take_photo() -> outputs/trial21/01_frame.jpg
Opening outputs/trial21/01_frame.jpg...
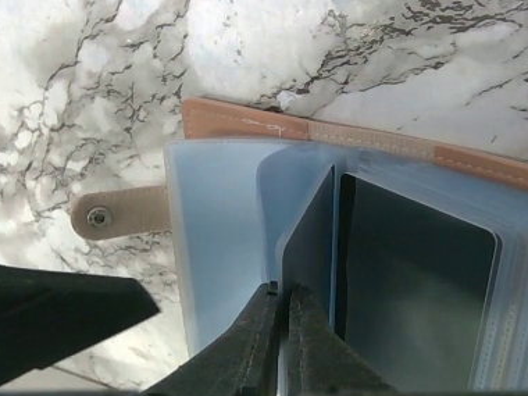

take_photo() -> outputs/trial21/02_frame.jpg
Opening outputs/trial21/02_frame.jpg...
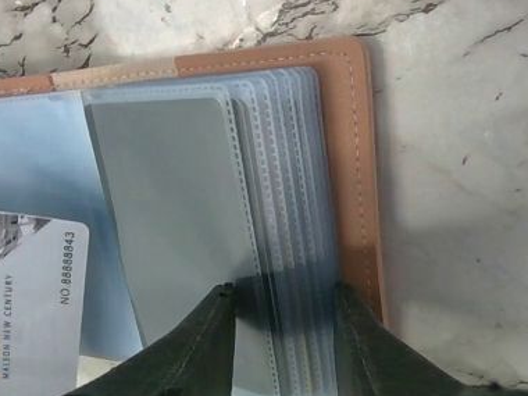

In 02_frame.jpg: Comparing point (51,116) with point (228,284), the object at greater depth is point (51,116).
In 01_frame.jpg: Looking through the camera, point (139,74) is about 234 mm away.
